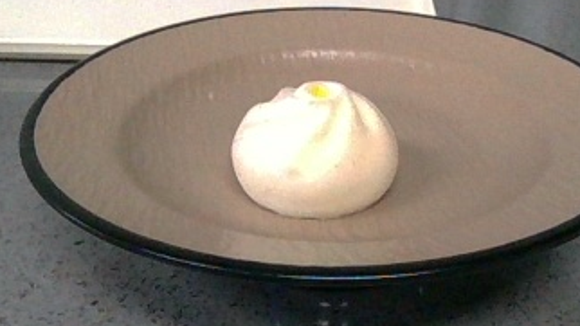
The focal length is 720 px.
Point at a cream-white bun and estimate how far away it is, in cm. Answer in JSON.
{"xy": [316, 150], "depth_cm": 23.1}
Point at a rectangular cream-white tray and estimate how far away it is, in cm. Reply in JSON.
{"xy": [27, 0], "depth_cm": 54.5}
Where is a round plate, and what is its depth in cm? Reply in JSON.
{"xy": [523, 150], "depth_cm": 27.6}
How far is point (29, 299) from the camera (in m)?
0.242
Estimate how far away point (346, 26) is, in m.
0.349
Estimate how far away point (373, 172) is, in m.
0.241
